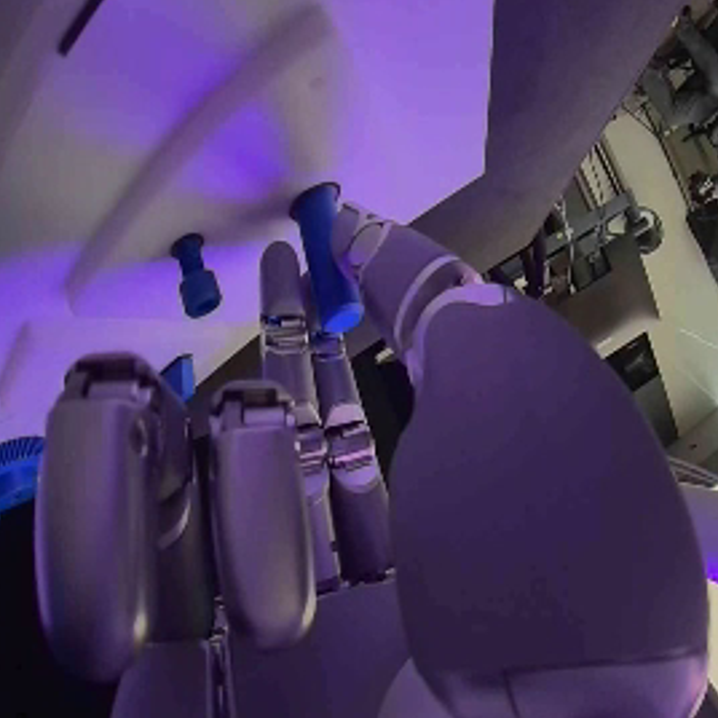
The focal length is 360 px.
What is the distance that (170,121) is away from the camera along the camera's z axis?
0.08 meters

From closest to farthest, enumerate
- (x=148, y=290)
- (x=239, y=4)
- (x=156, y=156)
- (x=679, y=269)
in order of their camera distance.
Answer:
(x=239, y=4) → (x=156, y=156) → (x=148, y=290) → (x=679, y=269)

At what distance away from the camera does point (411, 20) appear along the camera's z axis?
86 millimetres

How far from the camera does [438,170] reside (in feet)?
0.60

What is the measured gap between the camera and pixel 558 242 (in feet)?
4.01

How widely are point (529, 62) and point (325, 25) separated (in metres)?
0.11

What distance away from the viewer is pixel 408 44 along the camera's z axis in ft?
0.31

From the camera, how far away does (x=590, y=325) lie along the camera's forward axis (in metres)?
1.27

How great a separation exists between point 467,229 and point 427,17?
0.25 meters

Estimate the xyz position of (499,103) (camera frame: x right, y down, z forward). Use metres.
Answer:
(0.066, -0.101, 0.151)

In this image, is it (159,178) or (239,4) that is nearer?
(239,4)

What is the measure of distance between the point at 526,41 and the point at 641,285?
5.016 feet

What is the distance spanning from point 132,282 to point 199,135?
0.182 feet

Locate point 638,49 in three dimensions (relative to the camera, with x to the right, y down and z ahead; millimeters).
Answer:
(158, -150, 140)

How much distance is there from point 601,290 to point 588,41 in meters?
1.43

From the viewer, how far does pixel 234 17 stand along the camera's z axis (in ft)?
0.21

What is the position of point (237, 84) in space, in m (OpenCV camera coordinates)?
(-0.031, -0.054, 0.077)

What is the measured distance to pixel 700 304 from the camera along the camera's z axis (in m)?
2.19

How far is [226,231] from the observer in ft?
0.40

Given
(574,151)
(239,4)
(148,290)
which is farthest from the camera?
(574,151)

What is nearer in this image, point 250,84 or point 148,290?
point 250,84

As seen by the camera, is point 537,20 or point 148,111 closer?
point 148,111

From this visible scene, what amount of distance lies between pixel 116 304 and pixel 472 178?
205 mm
